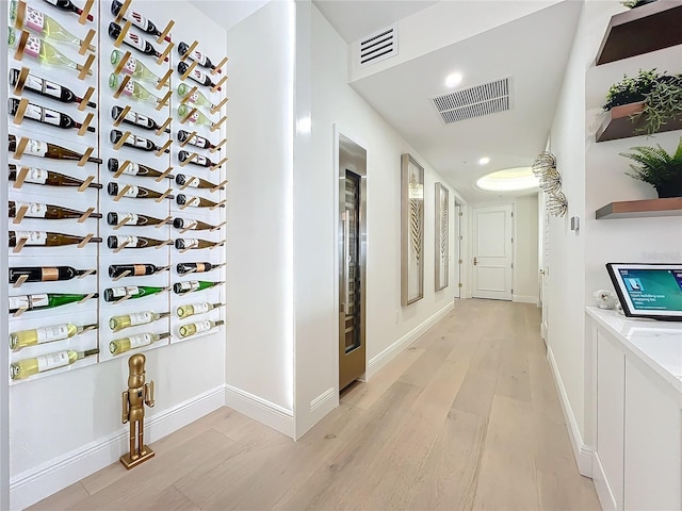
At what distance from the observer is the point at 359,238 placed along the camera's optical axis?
100.0 inches

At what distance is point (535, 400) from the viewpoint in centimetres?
228

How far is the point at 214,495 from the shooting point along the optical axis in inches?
54.1

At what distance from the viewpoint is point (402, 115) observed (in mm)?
2947

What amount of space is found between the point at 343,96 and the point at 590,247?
6.47 ft

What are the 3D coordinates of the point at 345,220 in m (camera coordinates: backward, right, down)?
(-2.34, 0.04, -0.28)

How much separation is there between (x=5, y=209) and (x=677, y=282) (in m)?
2.29

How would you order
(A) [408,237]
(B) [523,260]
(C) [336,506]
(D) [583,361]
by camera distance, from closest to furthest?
1. (C) [336,506]
2. (D) [583,361]
3. (A) [408,237]
4. (B) [523,260]

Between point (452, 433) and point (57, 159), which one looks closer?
point (57, 159)

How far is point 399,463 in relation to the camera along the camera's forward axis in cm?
159

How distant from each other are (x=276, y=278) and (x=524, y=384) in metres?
2.35

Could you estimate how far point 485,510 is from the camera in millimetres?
1292

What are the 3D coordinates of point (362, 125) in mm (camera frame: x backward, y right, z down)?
(-2623, 198, -1181)

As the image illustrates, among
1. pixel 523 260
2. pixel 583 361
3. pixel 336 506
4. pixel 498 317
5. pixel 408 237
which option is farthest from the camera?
pixel 523 260

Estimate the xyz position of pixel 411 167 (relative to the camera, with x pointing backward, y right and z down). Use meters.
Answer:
(-3.66, 0.90, -1.11)

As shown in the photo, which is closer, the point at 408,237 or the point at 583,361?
the point at 583,361

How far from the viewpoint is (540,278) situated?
540cm

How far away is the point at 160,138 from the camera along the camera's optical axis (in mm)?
1820

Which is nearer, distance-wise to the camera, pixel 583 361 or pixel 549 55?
pixel 583 361

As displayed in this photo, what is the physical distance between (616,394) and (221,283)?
2.28 metres

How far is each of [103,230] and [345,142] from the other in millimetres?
1700

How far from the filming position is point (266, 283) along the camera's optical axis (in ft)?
6.50

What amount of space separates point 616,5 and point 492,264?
6530mm
